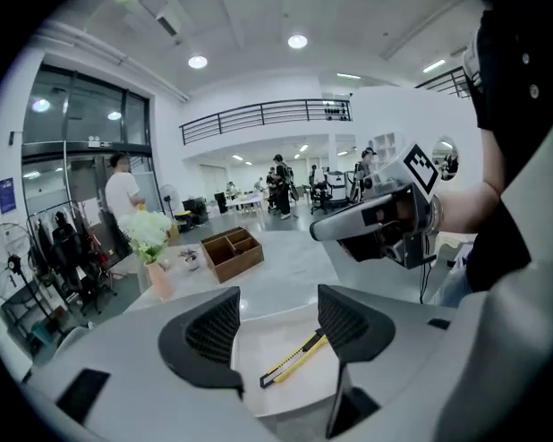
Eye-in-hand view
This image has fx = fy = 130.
<question>From the viewpoint of this shot, is the surface at (327,126) under 200 centimetres away?</question>
<answer>no</answer>
<question>I want to know how far the surface at (327,140) is from the camera. No need to be exact. Spell it out.</question>
<answer>four hundred forty-six centimetres</answer>
<question>Distance of the surface at (275,141) from the lens? No need to be exact. Spell it out.</question>
<answer>four hundred thirty-nine centimetres</answer>
<question>Depth reading at the surface at (238,125)? No need to be exact. Spell it out.</question>
<answer>three hundred ninety-five centimetres</answer>
